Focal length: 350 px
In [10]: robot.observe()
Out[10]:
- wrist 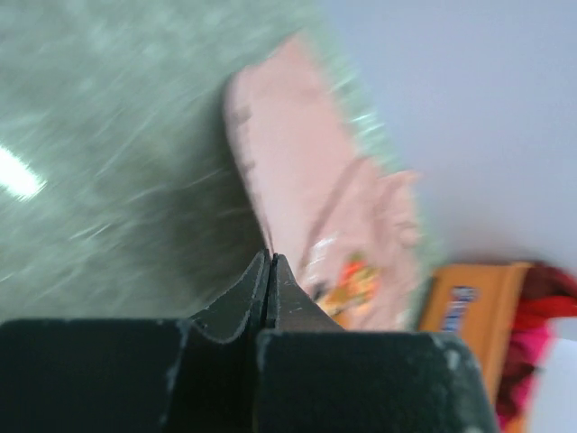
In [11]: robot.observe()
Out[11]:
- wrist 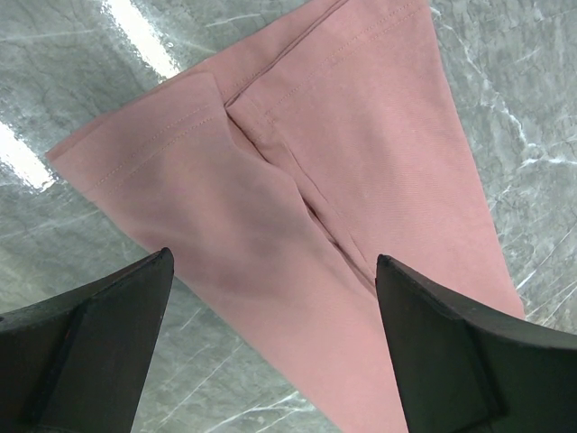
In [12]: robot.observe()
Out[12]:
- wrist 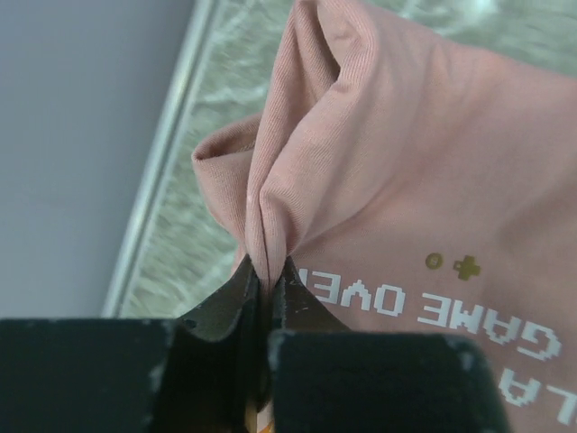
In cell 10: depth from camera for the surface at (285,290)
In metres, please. About 0.101 metres
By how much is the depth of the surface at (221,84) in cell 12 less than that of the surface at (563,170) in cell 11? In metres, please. 0.134 metres
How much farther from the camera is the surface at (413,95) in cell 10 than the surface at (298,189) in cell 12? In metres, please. 0.432 metres
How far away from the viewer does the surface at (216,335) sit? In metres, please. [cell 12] About 0.066 metres
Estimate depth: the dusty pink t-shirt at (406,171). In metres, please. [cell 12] About 0.155 metres
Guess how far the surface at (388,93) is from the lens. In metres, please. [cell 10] About 0.573 metres
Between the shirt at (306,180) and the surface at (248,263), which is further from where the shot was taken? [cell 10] The shirt at (306,180)
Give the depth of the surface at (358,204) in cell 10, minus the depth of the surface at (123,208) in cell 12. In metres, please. 0.318 metres
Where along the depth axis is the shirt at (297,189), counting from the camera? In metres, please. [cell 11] About 0.238 metres
